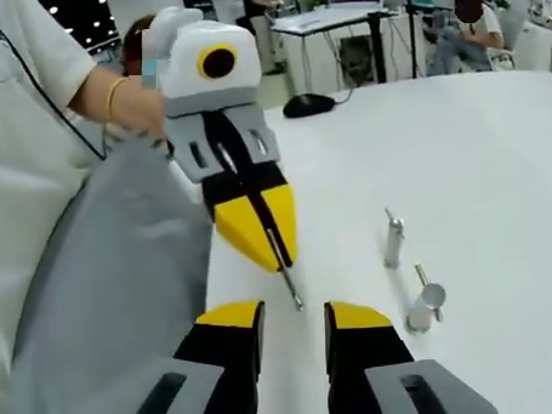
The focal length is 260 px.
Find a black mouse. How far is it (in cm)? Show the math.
Location: (305, 105)
Opposite edges: (282, 109), (333, 99)
Size in pixels = √((333 - 282)² + (109 - 99)²) = 52 px
Physical size ≈ 10.9 cm
Distance from the camera = focal length × physical size / size in pixels = 260 × 10.9 / 52 = 54.5 cm
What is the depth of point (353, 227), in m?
0.283
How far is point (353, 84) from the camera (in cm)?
218.5
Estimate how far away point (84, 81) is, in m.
0.280
